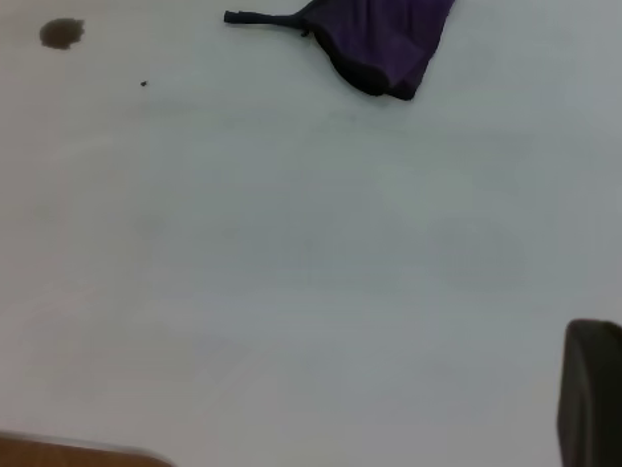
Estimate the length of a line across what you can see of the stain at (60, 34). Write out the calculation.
True size ≈ 3.2 cm
Edge pixels: (40, 34), (82, 34)
Apparent size = 82 - 40 = 42 px
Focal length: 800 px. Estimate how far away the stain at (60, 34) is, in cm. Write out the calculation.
Distance = focal length * true size / apparent size = 800 * 3.2 / 42 = 61.0 cm
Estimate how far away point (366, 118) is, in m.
0.573
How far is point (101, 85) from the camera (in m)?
0.589
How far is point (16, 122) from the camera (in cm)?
57.3
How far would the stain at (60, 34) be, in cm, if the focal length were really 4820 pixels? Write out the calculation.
Distance = focal length * true size / apparent size = 4820 * 3.2 / 42 = 367.2 cm
